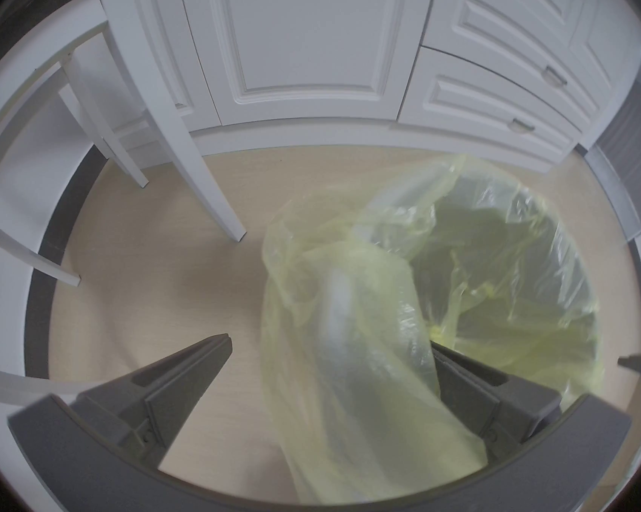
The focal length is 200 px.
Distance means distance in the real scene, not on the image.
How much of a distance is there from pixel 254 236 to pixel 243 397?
0.893 feet

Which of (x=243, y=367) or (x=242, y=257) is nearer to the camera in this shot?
(x=243, y=367)

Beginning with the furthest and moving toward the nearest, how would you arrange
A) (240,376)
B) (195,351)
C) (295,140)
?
1. (295,140)
2. (240,376)
3. (195,351)

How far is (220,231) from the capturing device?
35.4 cm

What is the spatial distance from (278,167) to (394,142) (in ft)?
1.004

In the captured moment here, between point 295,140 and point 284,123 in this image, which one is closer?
point 284,123

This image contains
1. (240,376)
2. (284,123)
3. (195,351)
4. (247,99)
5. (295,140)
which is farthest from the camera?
(295,140)

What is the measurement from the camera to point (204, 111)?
1.030 feet

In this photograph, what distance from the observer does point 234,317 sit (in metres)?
0.295

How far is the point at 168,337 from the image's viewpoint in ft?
0.899

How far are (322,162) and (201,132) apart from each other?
301mm

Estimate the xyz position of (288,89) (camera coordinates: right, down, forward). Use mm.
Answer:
(-63, -327, 303)

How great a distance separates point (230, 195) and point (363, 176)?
0.968ft

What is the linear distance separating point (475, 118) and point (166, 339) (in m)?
0.825

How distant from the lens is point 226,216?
0.280 m

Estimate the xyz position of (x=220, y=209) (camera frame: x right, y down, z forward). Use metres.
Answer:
(-0.145, -0.066, 0.260)

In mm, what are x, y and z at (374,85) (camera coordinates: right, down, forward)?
(109, -339, 299)

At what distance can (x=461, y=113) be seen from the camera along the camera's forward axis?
1.099 feet

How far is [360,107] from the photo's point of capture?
349 mm

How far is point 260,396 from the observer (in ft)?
0.820

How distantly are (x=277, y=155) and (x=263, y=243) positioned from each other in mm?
244

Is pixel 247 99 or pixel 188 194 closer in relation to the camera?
pixel 247 99

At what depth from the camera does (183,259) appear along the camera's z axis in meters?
0.330
